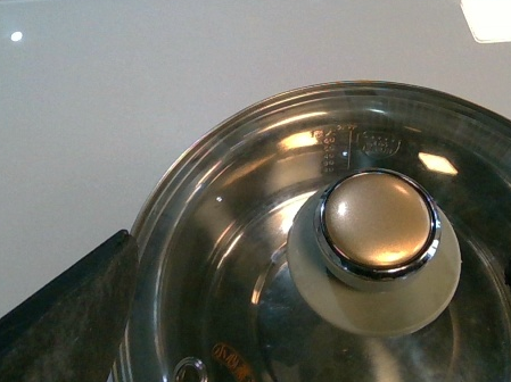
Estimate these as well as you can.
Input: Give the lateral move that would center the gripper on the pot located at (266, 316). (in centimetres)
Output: 1.7 left
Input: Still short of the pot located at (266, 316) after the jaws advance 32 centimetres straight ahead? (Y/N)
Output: N
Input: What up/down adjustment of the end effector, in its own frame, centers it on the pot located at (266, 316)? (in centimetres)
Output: 17.7 down
